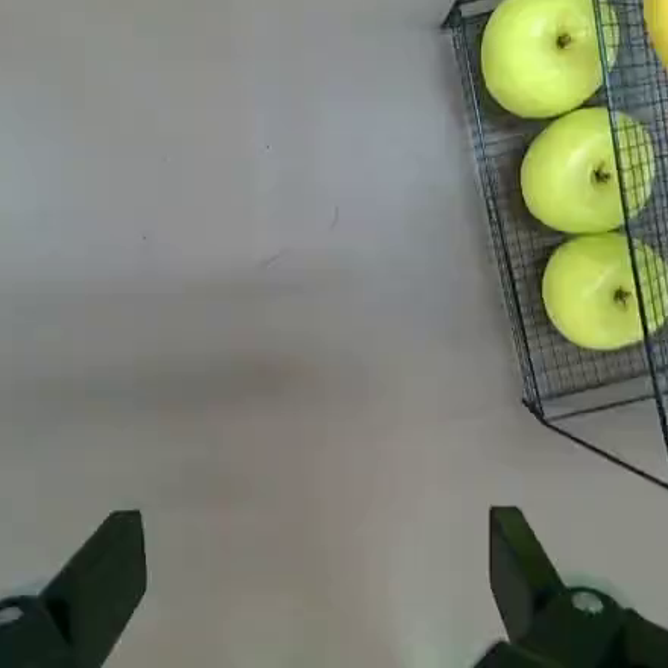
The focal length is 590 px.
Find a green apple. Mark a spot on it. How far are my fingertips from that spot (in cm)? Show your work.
Where the fingertips would meet: at (322, 512), depth ≈ 15.6 cm
Green apple: at (539, 46), depth ≈ 46.8 cm
Forward = object depth - fingertip depth = 46.8 - 15.6 = 31.2 cm
Right of the fingertips ≈ 15.7 cm
Down from the fingertips ≈ -26.3 cm
Straight-line distance = √(forward² + right² + down²) = √(31.2² + 15.7² + (-26.3)²) = 43.7 cm
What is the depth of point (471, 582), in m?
0.658
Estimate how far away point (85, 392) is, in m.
0.614
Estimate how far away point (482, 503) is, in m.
0.642
